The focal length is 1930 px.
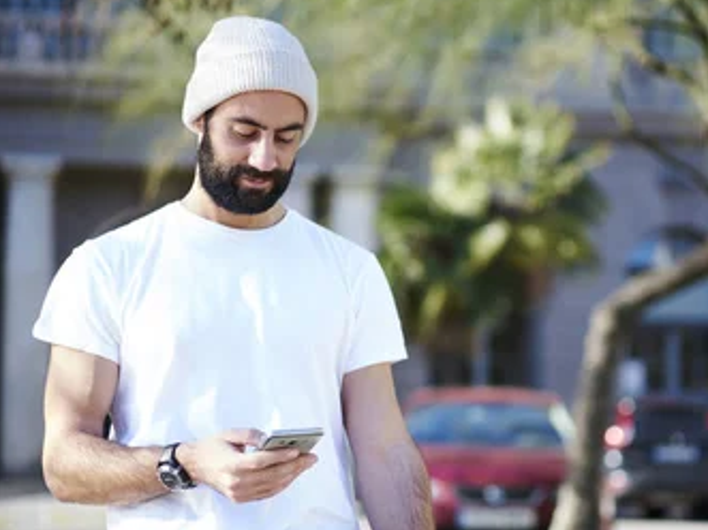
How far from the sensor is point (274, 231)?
147 inches

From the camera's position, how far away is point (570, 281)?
30690 mm

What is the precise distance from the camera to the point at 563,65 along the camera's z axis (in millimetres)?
16519

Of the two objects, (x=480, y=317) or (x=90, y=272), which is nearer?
(x=90, y=272)

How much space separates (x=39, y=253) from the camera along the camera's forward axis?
31.2m

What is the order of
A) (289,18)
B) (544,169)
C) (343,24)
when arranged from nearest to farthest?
(289,18), (343,24), (544,169)

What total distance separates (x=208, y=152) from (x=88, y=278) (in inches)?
13.1

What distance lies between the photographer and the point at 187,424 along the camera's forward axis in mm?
3534

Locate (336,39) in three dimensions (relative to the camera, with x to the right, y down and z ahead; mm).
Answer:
(-141, -1873, 16081)

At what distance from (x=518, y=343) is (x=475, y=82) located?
9.90 metres

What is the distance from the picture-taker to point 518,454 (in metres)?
17.1

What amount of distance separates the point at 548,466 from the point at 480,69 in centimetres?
727

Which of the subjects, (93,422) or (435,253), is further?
(435,253)

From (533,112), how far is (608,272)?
657cm

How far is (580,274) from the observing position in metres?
29.8

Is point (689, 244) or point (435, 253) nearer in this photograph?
point (435, 253)

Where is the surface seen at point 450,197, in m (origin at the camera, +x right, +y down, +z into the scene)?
(1.42, -1.00, 28.53)

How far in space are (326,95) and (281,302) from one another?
42.6 ft

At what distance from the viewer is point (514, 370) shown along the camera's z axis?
34007mm

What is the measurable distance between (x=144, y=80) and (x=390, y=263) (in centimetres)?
1225

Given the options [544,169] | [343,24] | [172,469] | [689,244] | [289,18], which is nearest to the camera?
[172,469]

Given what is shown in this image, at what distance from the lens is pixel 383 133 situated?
18615 millimetres

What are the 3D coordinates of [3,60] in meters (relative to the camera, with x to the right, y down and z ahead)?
(-5.67, -3.30, 31.51)
